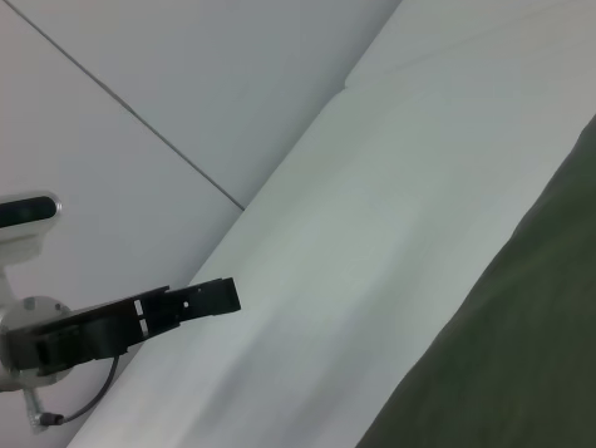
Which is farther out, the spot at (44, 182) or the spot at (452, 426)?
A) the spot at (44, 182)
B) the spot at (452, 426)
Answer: A) the spot at (44, 182)
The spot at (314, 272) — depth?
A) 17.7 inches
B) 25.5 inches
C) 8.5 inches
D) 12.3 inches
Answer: B) 25.5 inches
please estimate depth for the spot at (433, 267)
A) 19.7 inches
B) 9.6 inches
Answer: A) 19.7 inches
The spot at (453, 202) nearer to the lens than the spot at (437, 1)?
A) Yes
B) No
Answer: A) Yes
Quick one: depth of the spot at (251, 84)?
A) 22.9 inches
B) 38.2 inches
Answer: B) 38.2 inches
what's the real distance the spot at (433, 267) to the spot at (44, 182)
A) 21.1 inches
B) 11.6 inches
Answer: A) 21.1 inches
